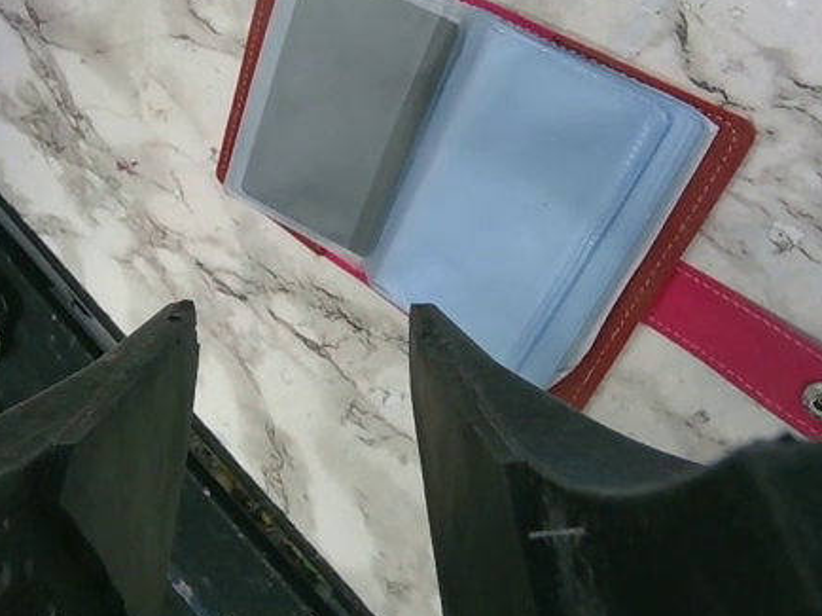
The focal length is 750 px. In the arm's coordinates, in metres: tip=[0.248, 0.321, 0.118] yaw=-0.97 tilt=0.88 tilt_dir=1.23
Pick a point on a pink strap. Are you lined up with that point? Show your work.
Pink strap: at (802, 381)
Going straight down, the gripper lands at: (491, 235)
Error right in the image ≈ 0.083 m
Error up in the image ≈ -0.030 m
Image right, in the arm's axes = (cos(yaw), sin(yaw)) = (cos(-0.97), sin(-0.97)) = (0.565, -0.825)
Image up, in the arm's axes = (-sin(yaw), cos(yaw)) = (0.825, 0.565)
Move = error right × image right + error up × image up = 0.083 × (0.565, -0.825) + (-0.030) × (0.825, 0.565) = (0.022, -0.085) m
New position = tip + move = (0.248, 0.321) + (0.022, -0.085) = (0.270, 0.236) m
Length of the move = √(0.022² + (-0.085)²) = 0.088 m
Lined up (within 0.02 m)? 0.088 ≥ 0.02, so no
